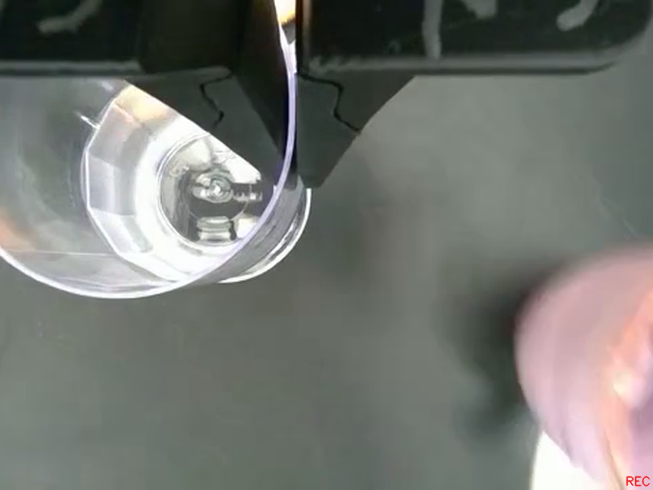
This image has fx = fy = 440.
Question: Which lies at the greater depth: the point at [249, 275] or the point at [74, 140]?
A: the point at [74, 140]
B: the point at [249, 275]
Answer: B

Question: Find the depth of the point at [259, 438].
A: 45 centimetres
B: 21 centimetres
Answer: B

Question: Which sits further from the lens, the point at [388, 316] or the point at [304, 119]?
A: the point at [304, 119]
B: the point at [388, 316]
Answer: B

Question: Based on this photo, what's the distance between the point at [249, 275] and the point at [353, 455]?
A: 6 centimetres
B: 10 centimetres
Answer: B

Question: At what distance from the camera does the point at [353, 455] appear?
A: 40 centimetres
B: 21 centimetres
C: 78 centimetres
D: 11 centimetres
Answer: B

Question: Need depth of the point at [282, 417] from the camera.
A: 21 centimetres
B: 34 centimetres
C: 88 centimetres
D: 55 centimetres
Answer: A

